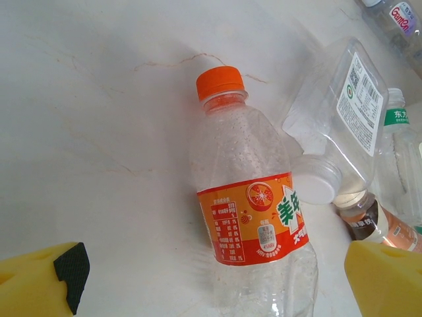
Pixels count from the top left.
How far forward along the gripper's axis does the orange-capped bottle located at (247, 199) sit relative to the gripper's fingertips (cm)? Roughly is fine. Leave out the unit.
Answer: 4
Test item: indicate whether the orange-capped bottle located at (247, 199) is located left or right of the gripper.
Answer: right
